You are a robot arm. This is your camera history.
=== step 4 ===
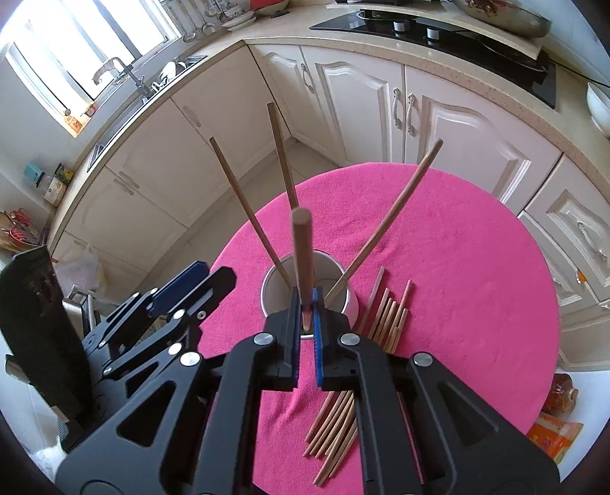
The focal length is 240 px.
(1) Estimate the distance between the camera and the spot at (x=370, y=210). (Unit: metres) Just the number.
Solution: 0.322
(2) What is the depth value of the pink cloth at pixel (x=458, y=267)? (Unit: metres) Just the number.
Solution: 0.253
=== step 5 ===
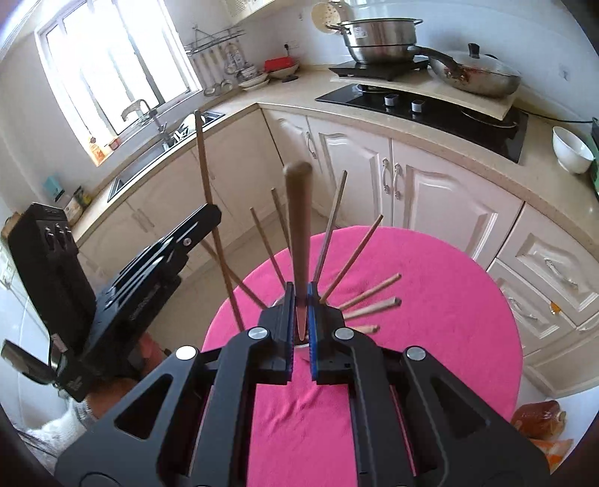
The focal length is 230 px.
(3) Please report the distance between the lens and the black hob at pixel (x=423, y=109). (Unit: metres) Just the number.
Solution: 0.535
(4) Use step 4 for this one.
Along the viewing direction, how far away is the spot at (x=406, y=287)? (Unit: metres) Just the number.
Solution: 0.261
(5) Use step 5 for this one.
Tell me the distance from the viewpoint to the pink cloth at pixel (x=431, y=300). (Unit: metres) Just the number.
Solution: 0.320
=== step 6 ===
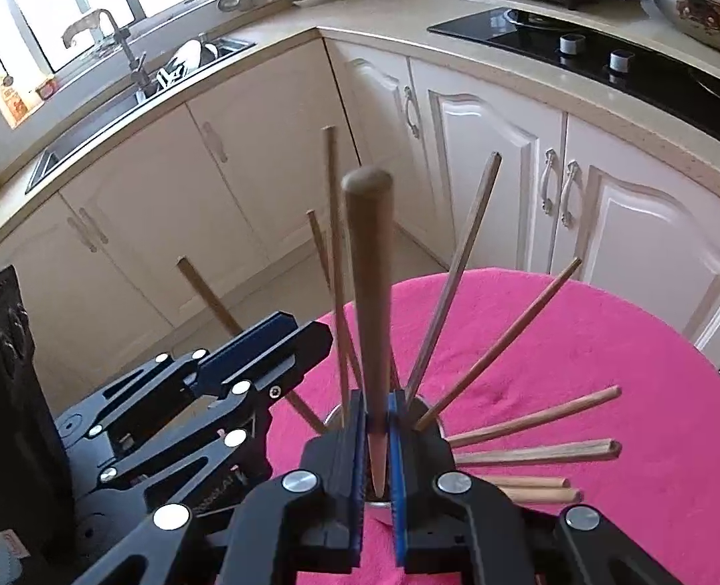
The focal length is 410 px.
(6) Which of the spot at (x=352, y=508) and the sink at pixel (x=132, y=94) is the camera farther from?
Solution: sink at pixel (x=132, y=94)
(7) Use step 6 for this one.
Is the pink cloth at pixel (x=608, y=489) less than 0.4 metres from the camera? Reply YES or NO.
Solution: YES
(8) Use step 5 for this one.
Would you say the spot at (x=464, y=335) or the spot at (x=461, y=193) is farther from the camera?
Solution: spot at (x=461, y=193)
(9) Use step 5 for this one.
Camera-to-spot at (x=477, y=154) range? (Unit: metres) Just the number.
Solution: 0.385
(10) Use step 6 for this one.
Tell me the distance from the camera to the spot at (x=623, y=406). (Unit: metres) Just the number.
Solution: 0.295
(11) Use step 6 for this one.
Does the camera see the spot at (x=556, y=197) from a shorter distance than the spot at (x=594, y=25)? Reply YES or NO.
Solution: NO
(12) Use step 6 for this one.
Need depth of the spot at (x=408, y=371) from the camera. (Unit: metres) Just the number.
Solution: 0.374
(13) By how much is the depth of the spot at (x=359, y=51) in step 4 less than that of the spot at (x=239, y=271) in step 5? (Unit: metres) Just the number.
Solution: 0.880
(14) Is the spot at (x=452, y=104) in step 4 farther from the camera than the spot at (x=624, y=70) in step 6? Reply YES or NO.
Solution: NO
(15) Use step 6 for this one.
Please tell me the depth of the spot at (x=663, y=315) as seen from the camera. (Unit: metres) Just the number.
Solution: 0.542
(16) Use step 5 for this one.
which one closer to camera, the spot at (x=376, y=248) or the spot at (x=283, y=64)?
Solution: spot at (x=376, y=248)
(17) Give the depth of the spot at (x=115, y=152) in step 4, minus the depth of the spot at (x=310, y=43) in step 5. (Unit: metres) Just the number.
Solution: -0.418
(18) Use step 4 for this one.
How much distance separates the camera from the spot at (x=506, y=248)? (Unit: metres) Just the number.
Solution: 0.238
